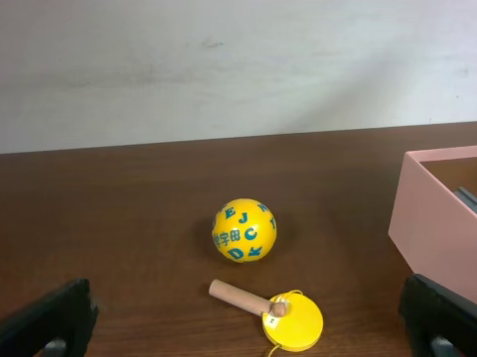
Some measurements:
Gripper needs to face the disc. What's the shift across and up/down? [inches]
Right 1.4 inches, then down 5.9 inches
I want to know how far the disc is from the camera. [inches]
10.1 inches
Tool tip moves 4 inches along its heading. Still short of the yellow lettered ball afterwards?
Yep
